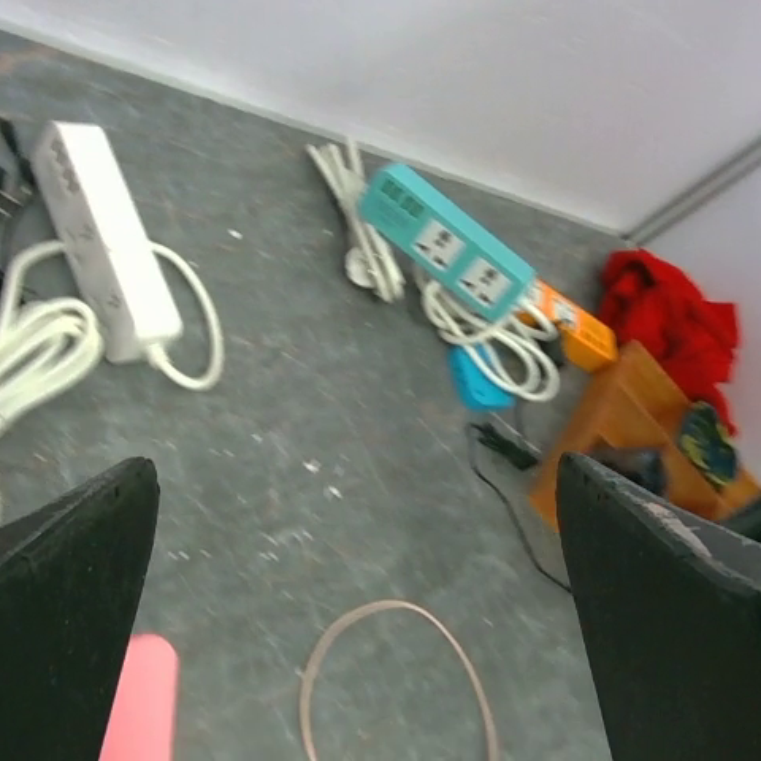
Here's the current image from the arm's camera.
> To move the white adapter block near <92, 210> away from the middle of the image, do I slide it left or right?
left
> Using clock directions with 12 straight ahead, is the white adapter block near <92, 210> nearer 9 o'clock or 3 o'clock for someone behind the camera facing the same way?
9 o'clock
